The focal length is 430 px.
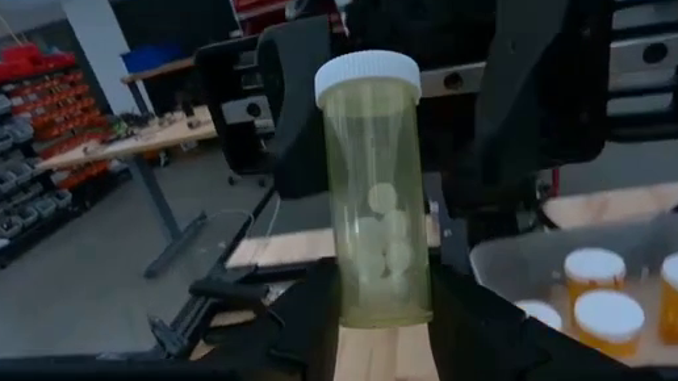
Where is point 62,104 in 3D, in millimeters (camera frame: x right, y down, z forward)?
(-2563, -795, 4027)

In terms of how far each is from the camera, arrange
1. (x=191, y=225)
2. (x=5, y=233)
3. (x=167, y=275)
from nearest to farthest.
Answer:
(x=167, y=275), (x=191, y=225), (x=5, y=233)

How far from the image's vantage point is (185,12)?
14.847 ft

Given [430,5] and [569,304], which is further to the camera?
[569,304]

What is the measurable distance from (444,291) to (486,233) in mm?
377

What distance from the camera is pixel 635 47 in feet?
0.422

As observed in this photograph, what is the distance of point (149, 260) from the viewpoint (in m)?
2.695

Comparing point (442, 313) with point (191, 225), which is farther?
point (191, 225)

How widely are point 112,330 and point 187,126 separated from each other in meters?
1.091

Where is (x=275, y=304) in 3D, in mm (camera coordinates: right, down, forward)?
(-12, 22, 80)

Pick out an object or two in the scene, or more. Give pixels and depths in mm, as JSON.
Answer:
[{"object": "pale translucent medicine bottle", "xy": [379, 206], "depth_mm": 96}]

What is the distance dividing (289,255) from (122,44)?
4.992m

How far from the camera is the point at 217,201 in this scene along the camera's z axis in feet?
10.967

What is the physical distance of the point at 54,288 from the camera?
265.5 cm

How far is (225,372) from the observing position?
0.116 ft

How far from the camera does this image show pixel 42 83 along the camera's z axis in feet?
12.859

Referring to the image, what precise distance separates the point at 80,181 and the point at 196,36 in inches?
74.23

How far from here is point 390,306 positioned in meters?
0.093
